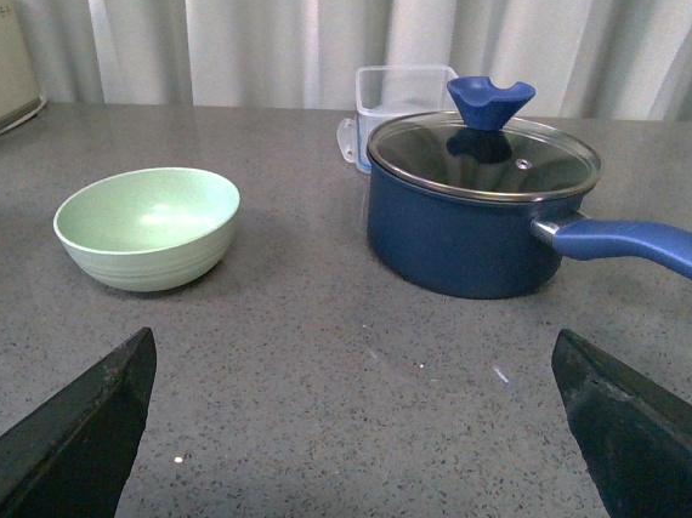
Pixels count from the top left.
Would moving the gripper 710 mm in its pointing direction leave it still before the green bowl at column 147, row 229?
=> No.
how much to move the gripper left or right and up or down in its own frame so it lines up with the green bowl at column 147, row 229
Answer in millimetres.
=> Left 146 mm and down 138 mm.
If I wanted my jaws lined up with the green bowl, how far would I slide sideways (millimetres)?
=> Left 146 mm.
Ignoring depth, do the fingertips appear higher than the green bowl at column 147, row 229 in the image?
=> No.
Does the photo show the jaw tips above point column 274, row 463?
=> Yes.
